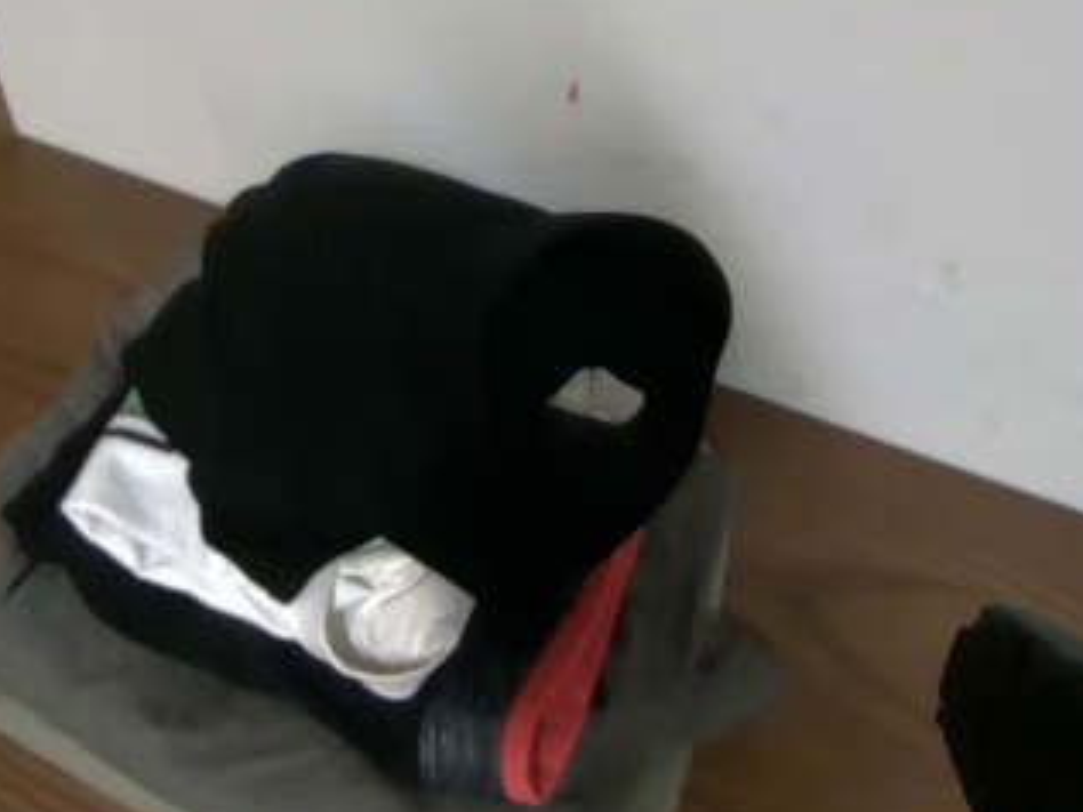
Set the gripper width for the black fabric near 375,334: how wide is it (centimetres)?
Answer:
~22.2 cm
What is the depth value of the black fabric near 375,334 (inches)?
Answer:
~17.7 in
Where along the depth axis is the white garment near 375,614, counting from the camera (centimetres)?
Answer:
~43.1 cm
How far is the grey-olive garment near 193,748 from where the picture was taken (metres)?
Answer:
~0.432 m
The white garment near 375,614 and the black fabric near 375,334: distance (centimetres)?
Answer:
~10.9 cm
